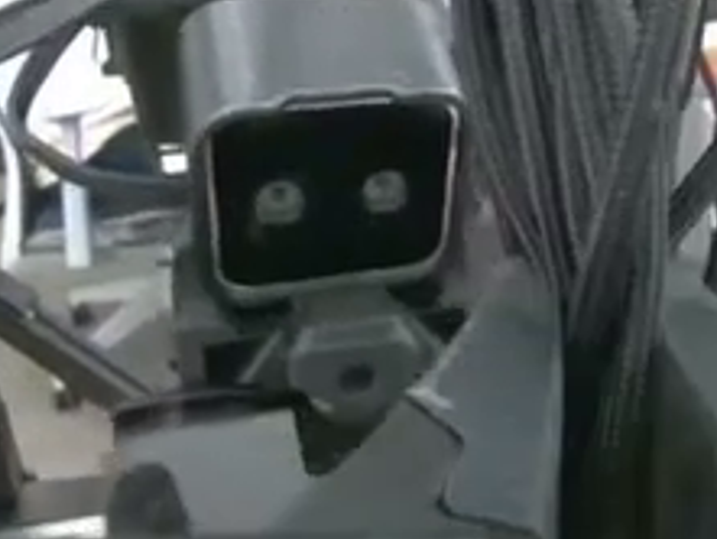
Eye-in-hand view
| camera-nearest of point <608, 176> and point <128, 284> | point <608, 176> |
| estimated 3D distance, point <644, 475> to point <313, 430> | 0.109 m |
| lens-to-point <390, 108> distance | 0.178 m |
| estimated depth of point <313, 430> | 0.194 m |
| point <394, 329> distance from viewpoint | 0.196 m |
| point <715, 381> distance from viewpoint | 0.077 m |
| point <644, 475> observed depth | 0.091 m |
